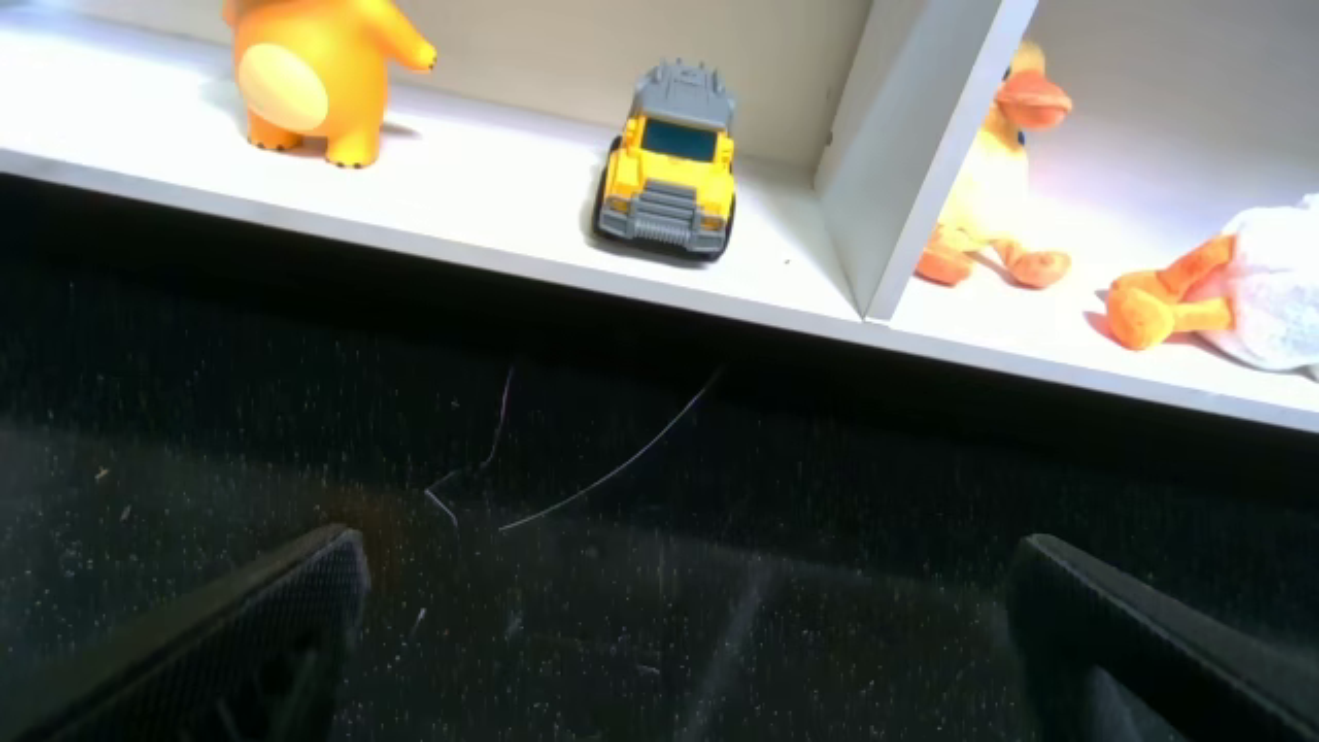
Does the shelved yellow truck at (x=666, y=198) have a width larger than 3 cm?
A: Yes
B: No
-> A
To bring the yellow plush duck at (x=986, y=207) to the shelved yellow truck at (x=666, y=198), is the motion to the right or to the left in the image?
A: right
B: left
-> B
